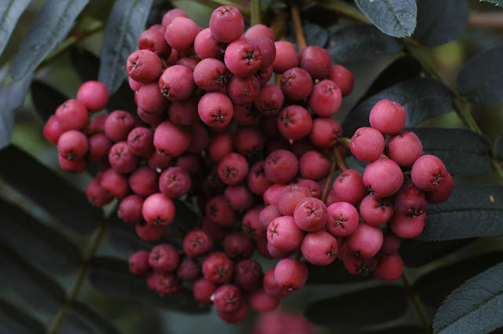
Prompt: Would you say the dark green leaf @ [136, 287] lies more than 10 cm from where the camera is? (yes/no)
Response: Yes.

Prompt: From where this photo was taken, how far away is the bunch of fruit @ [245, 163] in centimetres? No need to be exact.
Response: Approx. 18 cm.

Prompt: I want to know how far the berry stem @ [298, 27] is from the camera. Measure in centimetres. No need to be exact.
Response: Approx. 21 cm.

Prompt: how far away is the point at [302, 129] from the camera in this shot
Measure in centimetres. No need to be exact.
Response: Approx. 18 cm.

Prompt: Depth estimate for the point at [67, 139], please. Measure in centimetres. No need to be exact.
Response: Approx. 19 cm.

